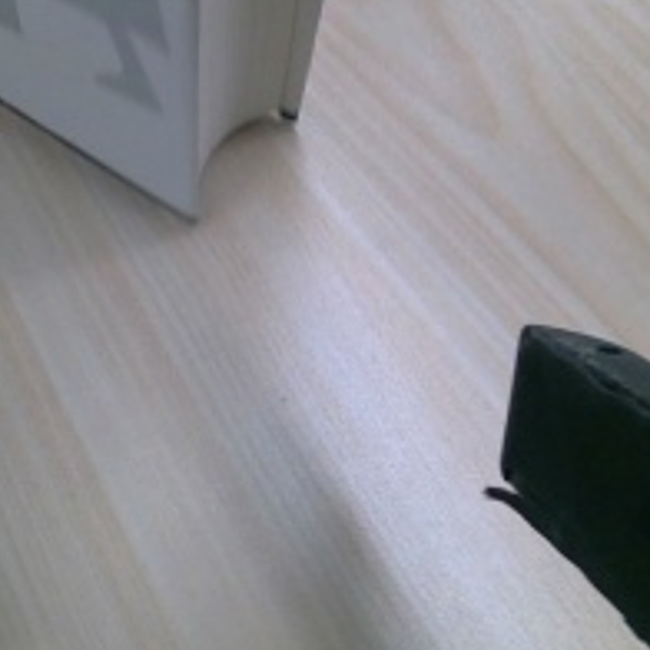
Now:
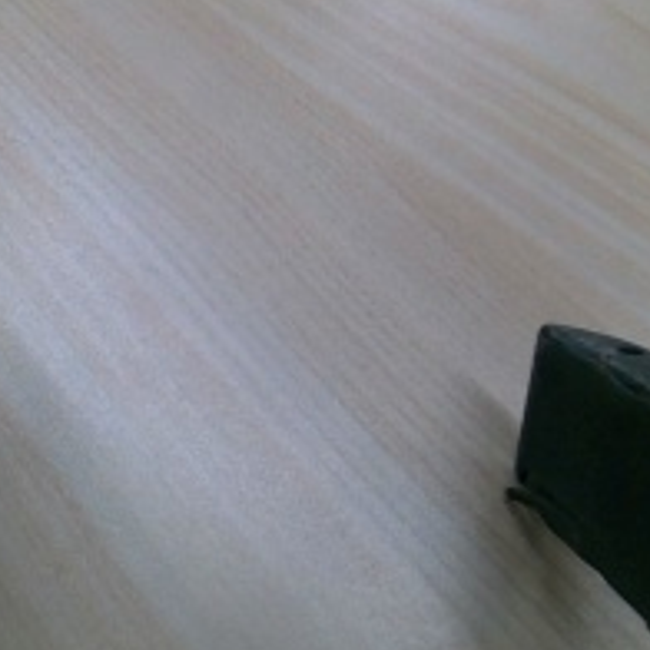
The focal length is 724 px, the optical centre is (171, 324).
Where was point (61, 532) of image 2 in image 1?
[76, 474]
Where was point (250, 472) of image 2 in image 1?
[195, 456]
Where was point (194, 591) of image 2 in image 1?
[147, 522]
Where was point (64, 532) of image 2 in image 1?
[78, 474]
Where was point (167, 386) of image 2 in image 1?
[155, 392]
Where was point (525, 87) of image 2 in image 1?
[462, 198]
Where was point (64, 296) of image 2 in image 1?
[100, 322]
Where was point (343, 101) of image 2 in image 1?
[321, 194]
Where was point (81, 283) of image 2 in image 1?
[112, 314]
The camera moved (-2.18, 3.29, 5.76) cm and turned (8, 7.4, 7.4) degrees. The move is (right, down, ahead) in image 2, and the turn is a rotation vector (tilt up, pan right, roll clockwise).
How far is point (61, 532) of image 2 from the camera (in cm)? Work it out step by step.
Same point in image 1: (76, 474)
Lens distortion: small
Without the rotation = (76, 474) rotated by (-8, -7.4, -7.4) degrees = (1, 607)
Disparity in y = 607 − 532 = 75 px
Pixels from centre = 607 − 324 = 283 px
Depth = (focal length × move down − pixels from centre × move ahead) / disparity = (724 × 3.29 − 283 × 5.76) / 75 = (2381.96 − 1630.08) / 75 = 751.88 / 75 = 10.0 cm
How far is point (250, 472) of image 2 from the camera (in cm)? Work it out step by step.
Same point in image 1: (195, 456)
Lens distortion: small
Without the rotation = (195, 456) rotated by (-8, -7.4, -7.4) degrees = (125, 566)
Disparity in x = 125 − 250 = -125 px
Pixels from centre = 125 − 171 = -46 px
Depth = (focal length × move right − pixels from centre × move ahead) / disparity = (724 × (-2.18) − (-46) × 5.76) / (-125) = (-1578.32 − (-264.96)) / (-125) = -1313.36 / (-125) = 10.5 cm
